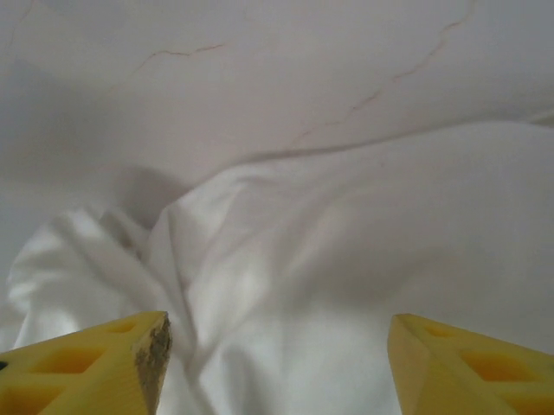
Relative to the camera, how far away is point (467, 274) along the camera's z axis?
149 mm

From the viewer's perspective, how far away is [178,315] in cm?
16.8

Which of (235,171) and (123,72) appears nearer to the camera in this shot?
(235,171)

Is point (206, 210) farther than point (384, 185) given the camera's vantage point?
Yes

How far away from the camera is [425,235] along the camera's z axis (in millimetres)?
155

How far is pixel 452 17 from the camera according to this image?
7.47 inches

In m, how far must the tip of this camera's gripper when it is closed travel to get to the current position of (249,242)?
0.078

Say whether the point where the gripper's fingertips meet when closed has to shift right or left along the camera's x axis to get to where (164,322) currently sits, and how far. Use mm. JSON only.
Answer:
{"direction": "left", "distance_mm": 31}

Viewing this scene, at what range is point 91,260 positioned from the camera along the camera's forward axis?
0.184 metres

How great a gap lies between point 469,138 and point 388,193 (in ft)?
0.170

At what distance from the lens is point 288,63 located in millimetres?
227

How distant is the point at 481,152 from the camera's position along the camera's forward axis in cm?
16.7

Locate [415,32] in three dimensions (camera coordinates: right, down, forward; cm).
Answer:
(8.2, -10.2, 19.7)

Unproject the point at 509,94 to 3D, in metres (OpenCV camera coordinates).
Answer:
(0.120, -0.058, 0.172)

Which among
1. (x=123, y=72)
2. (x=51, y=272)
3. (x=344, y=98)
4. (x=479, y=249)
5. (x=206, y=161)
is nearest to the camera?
(x=479, y=249)

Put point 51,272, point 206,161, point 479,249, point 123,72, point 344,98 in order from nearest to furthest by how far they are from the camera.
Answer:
point 479,249
point 51,272
point 344,98
point 206,161
point 123,72

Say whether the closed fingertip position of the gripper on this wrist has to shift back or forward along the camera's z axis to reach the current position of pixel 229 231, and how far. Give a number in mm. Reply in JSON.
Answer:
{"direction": "forward", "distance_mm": 86}

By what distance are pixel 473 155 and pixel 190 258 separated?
0.155 metres

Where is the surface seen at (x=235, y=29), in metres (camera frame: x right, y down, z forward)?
(-0.029, -0.131, 0.250)

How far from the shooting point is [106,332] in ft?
0.253

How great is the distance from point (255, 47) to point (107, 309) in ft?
0.629

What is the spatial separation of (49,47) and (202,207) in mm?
285

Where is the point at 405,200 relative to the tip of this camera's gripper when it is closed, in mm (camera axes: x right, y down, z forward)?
(61, -37, 69)

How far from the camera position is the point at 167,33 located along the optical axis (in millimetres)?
277

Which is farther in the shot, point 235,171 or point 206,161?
point 206,161

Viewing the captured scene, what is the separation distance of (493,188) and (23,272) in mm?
244

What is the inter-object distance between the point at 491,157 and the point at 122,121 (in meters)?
0.265
